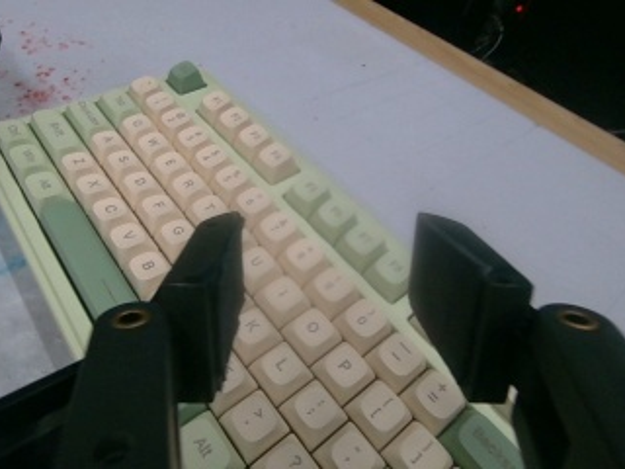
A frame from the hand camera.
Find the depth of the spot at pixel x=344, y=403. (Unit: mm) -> 152 millimetres.
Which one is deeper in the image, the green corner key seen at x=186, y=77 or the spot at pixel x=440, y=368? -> The green corner key seen at x=186, y=77.
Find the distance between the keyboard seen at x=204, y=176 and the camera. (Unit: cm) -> 21.5 centimetres.
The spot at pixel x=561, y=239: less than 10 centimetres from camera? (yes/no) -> No.
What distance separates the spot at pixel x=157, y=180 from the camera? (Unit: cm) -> 21.2 centimetres.
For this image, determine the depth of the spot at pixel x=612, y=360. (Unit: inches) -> 2.4 inches.
